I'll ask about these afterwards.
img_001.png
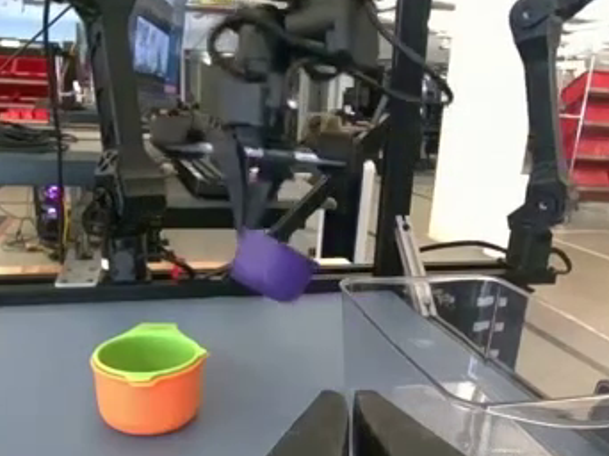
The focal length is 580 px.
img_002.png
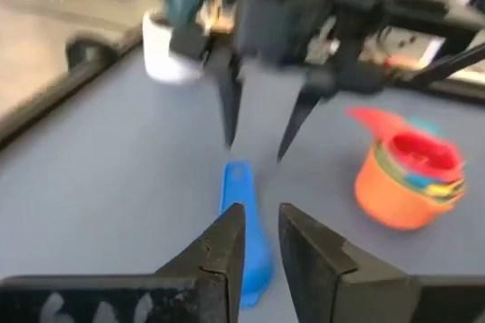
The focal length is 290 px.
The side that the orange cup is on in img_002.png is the right.
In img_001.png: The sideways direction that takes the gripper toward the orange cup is left.
